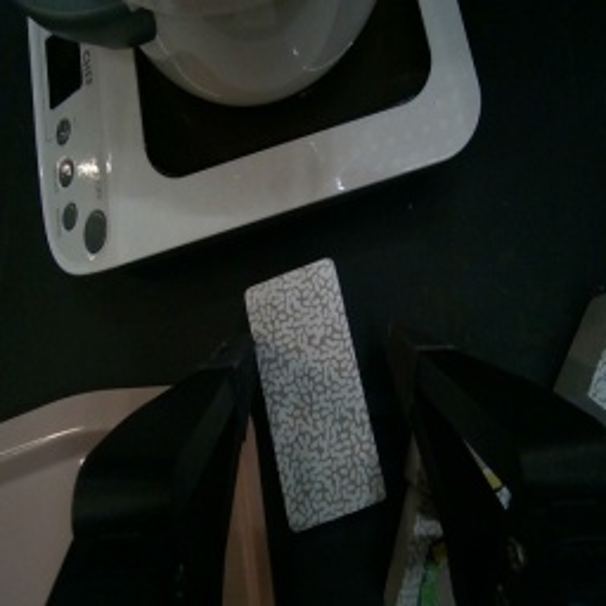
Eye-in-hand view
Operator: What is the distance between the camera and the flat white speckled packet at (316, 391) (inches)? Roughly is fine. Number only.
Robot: 6
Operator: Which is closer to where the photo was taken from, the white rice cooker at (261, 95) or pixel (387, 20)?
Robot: white rice cooker at (261, 95)
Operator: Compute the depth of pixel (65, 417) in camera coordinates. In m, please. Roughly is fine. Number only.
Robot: 0.16
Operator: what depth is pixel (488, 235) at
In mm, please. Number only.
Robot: 168
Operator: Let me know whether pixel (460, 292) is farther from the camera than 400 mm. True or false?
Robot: false
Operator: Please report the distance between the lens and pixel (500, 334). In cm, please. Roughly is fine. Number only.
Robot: 16
